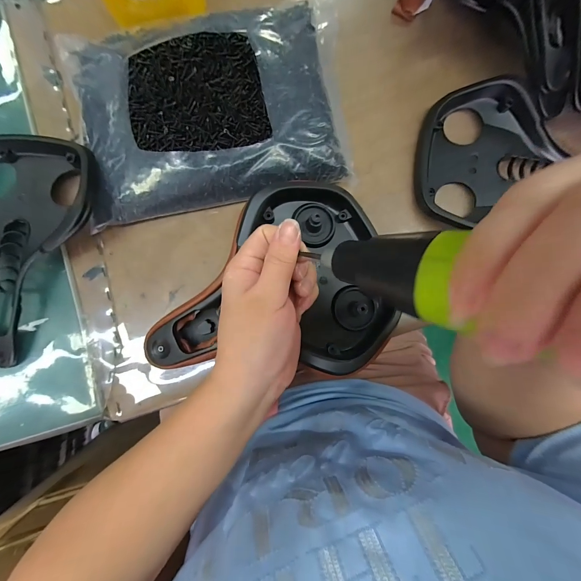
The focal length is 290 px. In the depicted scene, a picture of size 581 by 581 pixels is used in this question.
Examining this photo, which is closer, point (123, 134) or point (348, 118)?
point (123, 134)

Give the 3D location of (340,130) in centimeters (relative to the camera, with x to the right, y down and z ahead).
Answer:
(5.5, -18.1, 32.5)

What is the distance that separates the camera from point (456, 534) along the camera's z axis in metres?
0.141

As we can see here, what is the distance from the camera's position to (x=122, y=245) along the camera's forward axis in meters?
0.315

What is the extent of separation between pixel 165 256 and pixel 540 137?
435 millimetres

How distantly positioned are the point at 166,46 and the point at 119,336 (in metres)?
0.305

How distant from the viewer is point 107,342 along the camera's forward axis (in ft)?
1.008

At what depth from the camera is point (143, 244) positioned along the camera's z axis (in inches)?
12.49

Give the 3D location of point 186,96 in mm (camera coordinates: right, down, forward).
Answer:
(-108, -201, 289)

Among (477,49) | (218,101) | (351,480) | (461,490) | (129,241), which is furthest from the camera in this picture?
(477,49)

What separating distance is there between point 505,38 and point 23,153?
0.575 metres

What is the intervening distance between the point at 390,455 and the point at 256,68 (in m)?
0.355

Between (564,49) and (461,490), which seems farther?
(564,49)

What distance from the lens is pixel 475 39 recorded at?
34.8 centimetres

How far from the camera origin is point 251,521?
0.568ft

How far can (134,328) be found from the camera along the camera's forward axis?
1.040ft

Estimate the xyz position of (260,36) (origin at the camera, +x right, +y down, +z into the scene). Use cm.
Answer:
(-3.1, -25.6, 28.4)

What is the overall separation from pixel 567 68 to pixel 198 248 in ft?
1.398

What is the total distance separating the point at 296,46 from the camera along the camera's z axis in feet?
0.976

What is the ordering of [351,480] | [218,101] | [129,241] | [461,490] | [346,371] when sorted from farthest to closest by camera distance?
[129,241] > [218,101] > [346,371] > [351,480] > [461,490]

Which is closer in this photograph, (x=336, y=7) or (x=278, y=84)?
(x=278, y=84)

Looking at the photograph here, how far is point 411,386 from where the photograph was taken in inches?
14.14

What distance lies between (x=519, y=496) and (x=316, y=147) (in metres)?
0.303
